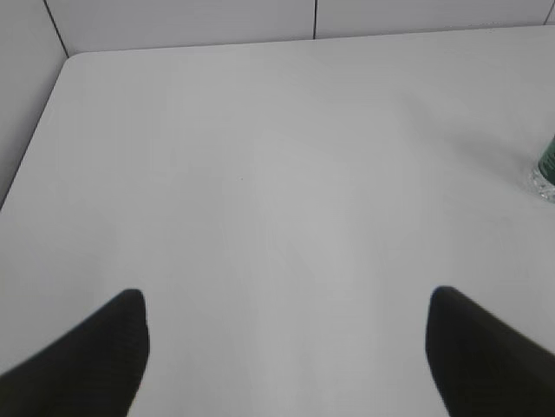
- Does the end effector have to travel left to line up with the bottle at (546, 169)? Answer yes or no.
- no
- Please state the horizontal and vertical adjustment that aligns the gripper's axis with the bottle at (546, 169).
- right: 276 millimeters, then down: 62 millimeters
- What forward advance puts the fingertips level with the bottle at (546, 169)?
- 331 millimeters
